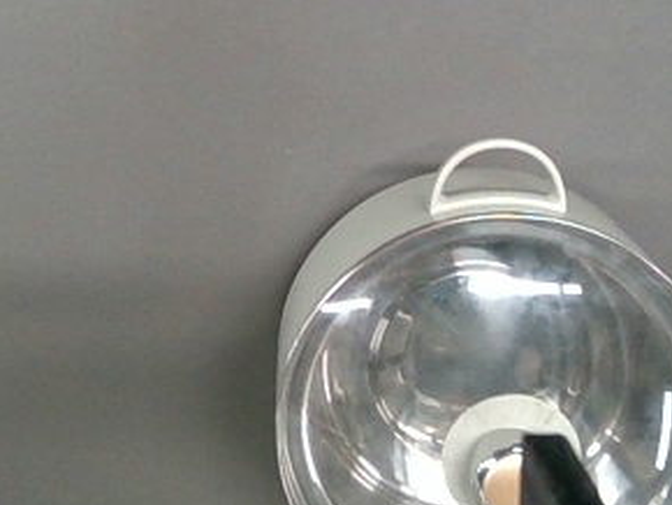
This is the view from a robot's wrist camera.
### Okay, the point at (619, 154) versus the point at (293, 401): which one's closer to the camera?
The point at (293, 401)

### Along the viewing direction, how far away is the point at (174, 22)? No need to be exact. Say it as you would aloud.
Five hundred sixty-two millimetres

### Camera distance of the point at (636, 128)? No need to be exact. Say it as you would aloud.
Five hundred eighty-five millimetres

